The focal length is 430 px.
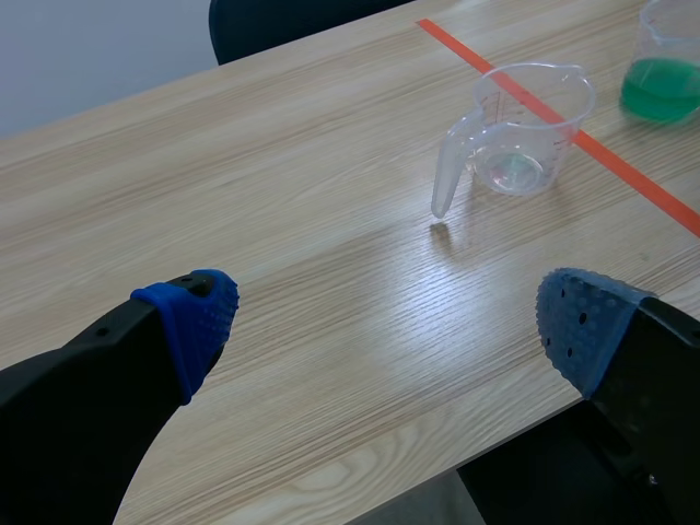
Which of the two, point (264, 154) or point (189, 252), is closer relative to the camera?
point (189, 252)

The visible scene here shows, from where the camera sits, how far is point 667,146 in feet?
1.335

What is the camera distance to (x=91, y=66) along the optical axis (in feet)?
2.322

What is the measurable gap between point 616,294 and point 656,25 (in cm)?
48.0

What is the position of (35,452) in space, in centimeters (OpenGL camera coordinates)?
(-4.7, -2.7, -6.2)

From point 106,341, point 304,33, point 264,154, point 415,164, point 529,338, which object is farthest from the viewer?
point 304,33

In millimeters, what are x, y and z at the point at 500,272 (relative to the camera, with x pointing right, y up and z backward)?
(118, -1, -344)

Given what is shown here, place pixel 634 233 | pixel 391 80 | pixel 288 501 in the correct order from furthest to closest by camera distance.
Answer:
1. pixel 391 80
2. pixel 634 233
3. pixel 288 501

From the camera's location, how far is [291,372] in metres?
0.314

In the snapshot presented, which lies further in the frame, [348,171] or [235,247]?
[348,171]

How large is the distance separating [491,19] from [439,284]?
0.454 meters

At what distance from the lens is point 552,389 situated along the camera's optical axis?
0.285 meters

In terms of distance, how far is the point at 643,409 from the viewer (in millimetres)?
84

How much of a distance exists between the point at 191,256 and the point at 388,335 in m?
0.197

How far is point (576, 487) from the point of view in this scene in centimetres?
45.3

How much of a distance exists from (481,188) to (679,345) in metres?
0.345

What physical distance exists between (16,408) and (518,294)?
1.059 ft

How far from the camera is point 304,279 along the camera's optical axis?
1.190 feet

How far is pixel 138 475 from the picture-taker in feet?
0.926

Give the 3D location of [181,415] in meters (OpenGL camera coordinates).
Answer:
(-0.122, -0.102, -0.303)

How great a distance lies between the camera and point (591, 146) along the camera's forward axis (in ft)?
1.374

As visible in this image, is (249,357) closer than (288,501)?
No

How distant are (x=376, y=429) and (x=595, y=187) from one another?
0.957 ft
